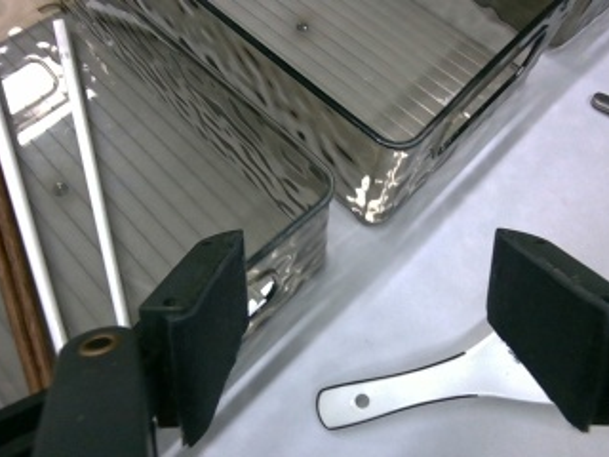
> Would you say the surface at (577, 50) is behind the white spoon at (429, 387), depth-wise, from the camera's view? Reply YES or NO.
YES
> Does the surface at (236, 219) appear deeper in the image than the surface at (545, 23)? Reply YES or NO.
YES
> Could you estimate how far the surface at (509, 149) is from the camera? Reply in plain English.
Somewhere near 23.0 cm.
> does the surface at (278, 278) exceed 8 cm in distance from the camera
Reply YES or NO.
YES
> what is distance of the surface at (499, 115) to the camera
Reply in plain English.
Looks like 24.0 cm.
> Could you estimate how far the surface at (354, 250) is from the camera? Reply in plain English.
Approximately 21.0 cm.
